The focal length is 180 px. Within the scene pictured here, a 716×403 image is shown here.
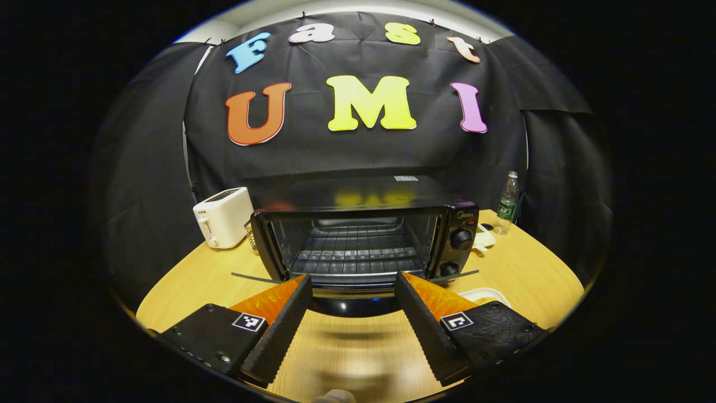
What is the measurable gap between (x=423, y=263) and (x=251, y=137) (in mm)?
710

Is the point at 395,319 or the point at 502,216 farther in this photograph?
the point at 502,216

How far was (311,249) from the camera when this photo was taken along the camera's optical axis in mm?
352

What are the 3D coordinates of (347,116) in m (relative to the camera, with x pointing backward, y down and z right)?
(-0.553, -0.353, -0.032)

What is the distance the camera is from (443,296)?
9.3 centimetres

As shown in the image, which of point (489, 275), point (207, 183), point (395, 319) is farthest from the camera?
point (207, 183)

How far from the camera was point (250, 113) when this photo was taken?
520 mm

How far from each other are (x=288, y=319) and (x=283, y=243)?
201mm

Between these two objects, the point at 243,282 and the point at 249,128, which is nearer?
the point at 243,282

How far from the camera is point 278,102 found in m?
0.516

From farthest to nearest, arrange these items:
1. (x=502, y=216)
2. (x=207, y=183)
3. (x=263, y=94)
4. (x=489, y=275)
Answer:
(x=207, y=183), (x=263, y=94), (x=502, y=216), (x=489, y=275)

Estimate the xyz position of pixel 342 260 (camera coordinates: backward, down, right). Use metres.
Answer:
(-0.326, 0.120, -0.026)

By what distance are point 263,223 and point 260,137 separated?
509mm

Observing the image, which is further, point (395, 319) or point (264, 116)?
point (264, 116)

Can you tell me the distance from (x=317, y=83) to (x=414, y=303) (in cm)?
73.8

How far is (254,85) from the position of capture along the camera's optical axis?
1.567ft

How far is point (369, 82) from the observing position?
517 millimetres

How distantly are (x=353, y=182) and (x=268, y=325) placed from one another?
322 millimetres

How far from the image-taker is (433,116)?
55.7cm

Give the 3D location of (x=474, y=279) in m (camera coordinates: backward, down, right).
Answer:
(-0.279, 0.174, 0.244)

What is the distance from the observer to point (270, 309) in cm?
8.1

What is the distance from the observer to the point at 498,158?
0.599 m

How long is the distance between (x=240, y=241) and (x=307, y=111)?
0.542m
